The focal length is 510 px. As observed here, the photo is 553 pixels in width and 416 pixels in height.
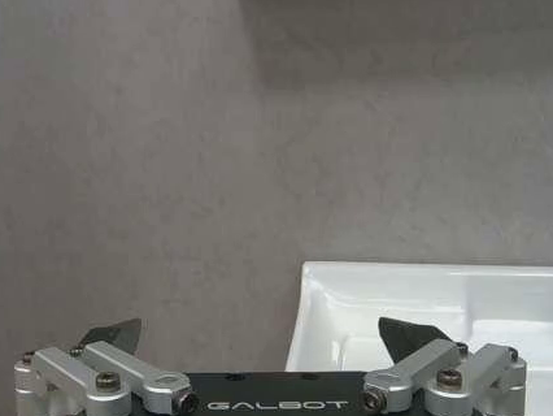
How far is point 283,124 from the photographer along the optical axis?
675 millimetres

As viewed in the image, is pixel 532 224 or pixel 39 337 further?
pixel 39 337

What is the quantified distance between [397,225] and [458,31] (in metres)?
0.250

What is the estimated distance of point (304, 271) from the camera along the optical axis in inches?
27.90

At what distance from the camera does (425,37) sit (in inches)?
24.38

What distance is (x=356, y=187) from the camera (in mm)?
688

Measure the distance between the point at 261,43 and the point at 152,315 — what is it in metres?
0.447

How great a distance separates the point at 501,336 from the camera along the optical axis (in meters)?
0.656

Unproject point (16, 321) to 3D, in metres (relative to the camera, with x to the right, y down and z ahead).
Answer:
(-0.451, 0.198, 0.845)

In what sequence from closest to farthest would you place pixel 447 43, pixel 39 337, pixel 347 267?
pixel 447 43
pixel 347 267
pixel 39 337

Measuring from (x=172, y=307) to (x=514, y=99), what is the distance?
0.556m

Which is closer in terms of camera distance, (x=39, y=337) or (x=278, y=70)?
(x=278, y=70)

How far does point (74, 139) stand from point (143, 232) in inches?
6.66

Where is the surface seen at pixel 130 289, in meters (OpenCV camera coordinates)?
(-0.232, 0.129, 0.791)

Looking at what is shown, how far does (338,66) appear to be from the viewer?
643mm

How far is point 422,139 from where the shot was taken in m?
0.657

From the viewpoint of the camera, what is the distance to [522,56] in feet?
2.009

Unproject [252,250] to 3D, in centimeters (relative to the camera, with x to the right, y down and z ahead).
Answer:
(-3.5, 6.1, 73.9)

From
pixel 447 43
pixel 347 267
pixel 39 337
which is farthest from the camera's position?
pixel 39 337

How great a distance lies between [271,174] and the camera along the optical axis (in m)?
0.699

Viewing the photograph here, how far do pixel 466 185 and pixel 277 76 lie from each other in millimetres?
279

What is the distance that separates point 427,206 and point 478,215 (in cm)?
6.4
